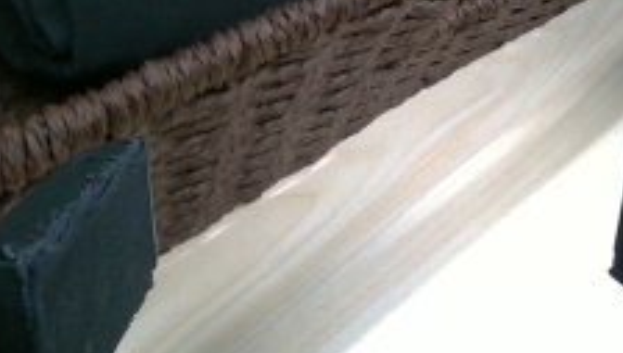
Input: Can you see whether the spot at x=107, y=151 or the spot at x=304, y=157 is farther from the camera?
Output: spot at x=304, y=157
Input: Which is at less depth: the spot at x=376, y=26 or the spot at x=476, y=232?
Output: spot at x=376, y=26
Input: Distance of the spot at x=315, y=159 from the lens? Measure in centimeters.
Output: 25.3
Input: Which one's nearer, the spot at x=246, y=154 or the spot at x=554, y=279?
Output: spot at x=246, y=154
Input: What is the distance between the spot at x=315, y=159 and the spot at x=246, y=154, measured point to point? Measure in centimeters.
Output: 6.6
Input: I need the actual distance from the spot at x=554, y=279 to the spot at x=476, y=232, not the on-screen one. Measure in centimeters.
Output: 3.8
